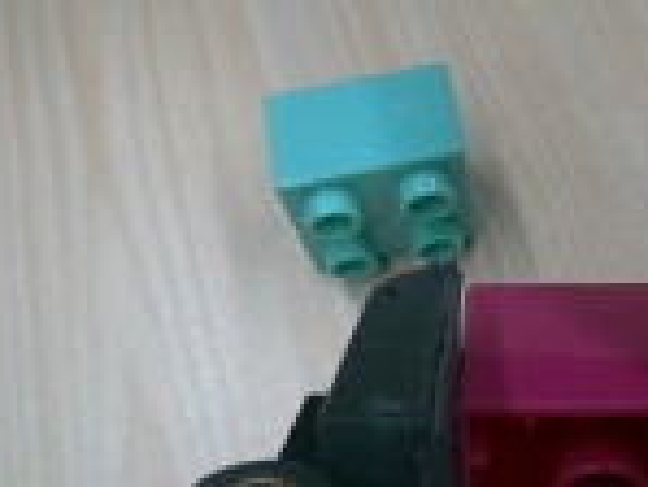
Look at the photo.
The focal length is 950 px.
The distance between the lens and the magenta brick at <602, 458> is 8.4 cm.
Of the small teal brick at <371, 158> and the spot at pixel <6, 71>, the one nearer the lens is the small teal brick at <371, 158>.
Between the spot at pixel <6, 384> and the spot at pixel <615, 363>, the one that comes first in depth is the spot at pixel <615, 363>.
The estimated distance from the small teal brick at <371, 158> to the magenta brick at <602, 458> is 8.0 cm.
